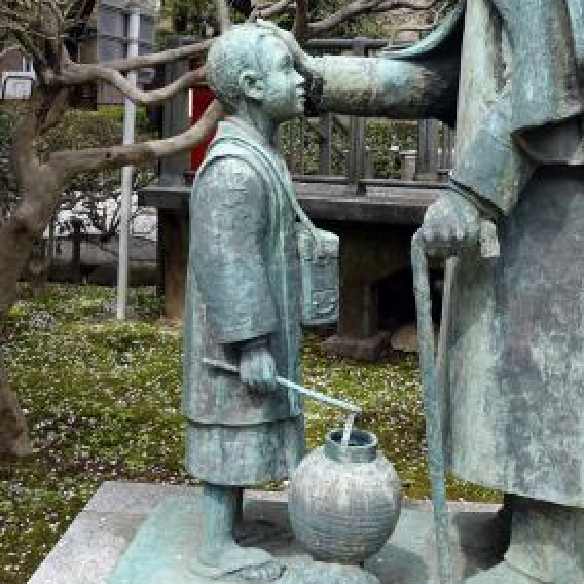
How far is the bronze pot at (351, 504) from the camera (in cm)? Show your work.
Endpoints: (355, 427), (355, 564)
Real size ≈ 28.5 cm
Apparent size = 564 - 427 = 137 px
Focal length ≈ 960 px
Distance = focal length * real size / apparent size = 960 * 28.5 / 137 = 199.7 cm
